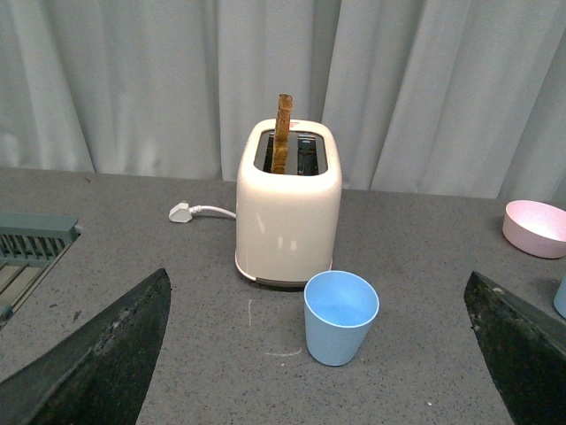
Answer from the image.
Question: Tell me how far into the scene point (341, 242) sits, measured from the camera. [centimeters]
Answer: about 58.6 cm

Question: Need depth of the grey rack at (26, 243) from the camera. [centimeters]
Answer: about 59.2 cm

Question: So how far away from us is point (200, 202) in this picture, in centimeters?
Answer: about 66.6 cm

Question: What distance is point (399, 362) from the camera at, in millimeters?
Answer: about 403 mm

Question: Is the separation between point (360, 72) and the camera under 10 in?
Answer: no

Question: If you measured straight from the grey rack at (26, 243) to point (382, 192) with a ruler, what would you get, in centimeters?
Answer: about 66.2 cm

